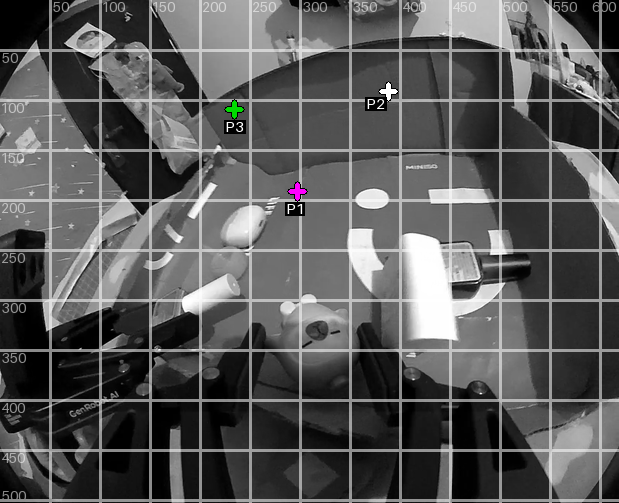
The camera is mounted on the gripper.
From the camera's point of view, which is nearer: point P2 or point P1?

Point P2

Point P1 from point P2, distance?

15.5 centimeters

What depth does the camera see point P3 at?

23.6 centimeters

